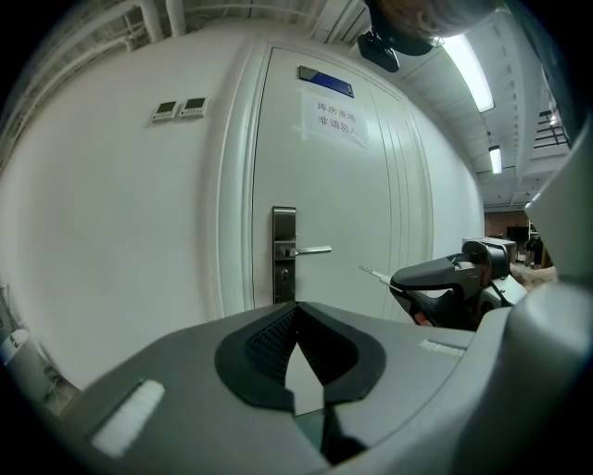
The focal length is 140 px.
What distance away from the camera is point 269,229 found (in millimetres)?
402

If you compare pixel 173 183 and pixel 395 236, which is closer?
pixel 173 183

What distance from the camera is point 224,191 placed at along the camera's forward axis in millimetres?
342

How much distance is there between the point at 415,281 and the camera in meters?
0.128

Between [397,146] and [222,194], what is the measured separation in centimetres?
85.8

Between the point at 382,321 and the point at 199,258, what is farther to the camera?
the point at 199,258

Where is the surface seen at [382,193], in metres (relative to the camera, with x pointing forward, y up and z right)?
(0.532, 0.177, 0.365)

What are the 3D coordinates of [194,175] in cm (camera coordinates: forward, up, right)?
(32.4, 16.5, -28.7)

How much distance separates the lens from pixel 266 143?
390mm

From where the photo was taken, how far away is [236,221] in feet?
1.187

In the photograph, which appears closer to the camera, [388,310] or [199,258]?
[199,258]

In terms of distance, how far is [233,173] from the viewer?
1.149 feet

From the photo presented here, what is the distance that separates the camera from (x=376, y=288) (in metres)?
0.535

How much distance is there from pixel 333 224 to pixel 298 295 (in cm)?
26.2

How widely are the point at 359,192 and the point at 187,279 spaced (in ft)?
2.087

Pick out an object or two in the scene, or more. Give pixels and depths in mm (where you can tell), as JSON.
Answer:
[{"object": "lock plate", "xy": [284, 256]}, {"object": "key", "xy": [376, 274]}, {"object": "paper notice", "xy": [333, 121], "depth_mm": 458}]

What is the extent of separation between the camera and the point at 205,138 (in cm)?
32.5
